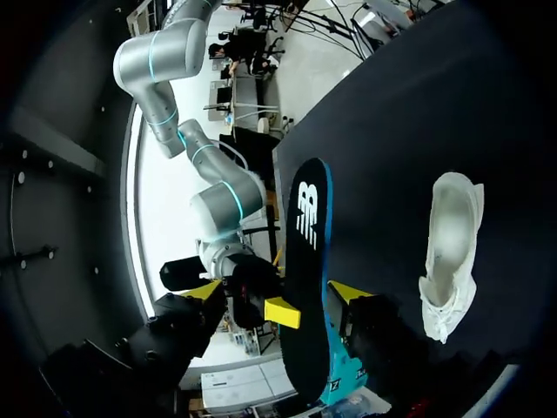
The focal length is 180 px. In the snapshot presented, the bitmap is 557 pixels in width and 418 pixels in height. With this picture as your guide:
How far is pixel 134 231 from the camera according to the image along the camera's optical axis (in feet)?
7.648

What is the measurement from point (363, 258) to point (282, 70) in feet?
10.279

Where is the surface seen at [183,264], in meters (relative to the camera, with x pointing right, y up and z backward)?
(-1.124, -0.608, -1.940)

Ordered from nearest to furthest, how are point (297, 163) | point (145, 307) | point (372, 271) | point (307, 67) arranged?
point (372, 271)
point (297, 163)
point (307, 67)
point (145, 307)

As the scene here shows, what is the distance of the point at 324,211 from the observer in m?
0.133

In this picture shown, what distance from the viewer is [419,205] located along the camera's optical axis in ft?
0.904

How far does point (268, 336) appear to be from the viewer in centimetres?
314.4

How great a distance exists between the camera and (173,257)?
2.754m

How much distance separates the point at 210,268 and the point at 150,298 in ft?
11.283

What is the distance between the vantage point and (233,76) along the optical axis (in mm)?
2547

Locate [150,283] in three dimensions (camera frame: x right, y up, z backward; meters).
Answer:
(-2.305, -1.270, -2.580)

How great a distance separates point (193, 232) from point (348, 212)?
291.1 centimetres

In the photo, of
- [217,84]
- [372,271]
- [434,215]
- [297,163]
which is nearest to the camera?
[434,215]

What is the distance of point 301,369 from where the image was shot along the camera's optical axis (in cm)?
14.6

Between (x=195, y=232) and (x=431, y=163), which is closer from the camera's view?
(x=431, y=163)

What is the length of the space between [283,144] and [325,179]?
77.9 cm

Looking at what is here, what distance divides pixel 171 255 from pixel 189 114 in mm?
2617

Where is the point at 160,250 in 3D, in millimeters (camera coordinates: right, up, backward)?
(-2018, -639, -2684)

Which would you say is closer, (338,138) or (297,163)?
(338,138)

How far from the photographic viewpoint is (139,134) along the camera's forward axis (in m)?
2.502

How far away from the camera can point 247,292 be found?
0.720 ft

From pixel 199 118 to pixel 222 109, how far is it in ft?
1.618

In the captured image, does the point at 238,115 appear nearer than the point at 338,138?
No
